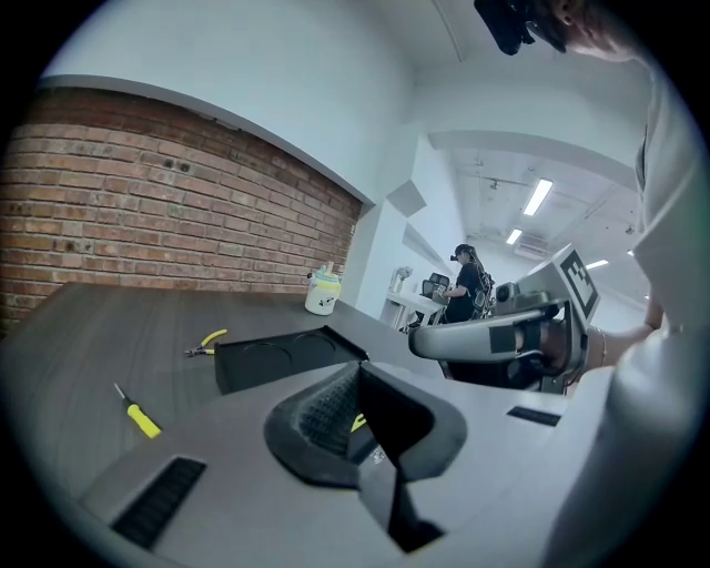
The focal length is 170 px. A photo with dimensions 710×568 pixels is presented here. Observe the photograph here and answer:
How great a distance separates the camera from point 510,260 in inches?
166.74

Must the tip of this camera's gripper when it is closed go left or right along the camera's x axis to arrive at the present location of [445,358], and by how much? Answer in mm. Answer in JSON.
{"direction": "right", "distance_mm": 58}

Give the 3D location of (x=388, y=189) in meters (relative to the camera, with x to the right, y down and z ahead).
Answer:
(0.217, -0.625, 1.025)

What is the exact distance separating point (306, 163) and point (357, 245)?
61.8cm

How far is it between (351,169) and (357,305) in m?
0.868

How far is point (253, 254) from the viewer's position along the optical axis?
71.5 cm

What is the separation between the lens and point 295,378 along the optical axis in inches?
3.09

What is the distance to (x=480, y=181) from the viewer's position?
237.3 cm

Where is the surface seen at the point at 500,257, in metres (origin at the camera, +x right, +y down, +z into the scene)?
(4.700, -0.796, 4.426)

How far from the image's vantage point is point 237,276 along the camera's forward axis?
2.246 feet

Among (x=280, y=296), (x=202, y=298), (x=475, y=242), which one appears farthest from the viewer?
(x=475, y=242)

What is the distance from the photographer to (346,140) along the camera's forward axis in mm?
745

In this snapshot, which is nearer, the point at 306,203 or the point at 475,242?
the point at 306,203

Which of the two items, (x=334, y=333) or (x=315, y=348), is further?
(x=334, y=333)

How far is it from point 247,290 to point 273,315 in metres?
0.353

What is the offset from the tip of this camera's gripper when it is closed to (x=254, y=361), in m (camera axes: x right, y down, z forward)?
(-0.160, 0.065, 0.104)

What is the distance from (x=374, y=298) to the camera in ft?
4.307

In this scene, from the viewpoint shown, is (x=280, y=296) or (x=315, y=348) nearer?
(x=315, y=348)

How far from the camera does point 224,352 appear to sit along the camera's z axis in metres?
0.203

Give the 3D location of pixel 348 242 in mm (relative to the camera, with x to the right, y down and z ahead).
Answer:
(-54, -288, 1184)

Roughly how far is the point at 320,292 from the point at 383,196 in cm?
82.1

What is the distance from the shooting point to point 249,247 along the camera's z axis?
69.0cm

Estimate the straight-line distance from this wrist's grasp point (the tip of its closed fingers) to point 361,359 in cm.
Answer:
21.9

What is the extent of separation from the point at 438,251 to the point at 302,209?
244.7 cm

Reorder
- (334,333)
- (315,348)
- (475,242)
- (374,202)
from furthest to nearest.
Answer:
(475,242) > (374,202) > (334,333) > (315,348)

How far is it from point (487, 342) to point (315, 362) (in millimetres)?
250

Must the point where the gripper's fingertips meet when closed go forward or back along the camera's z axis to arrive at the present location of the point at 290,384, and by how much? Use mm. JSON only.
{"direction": "back", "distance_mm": 38}
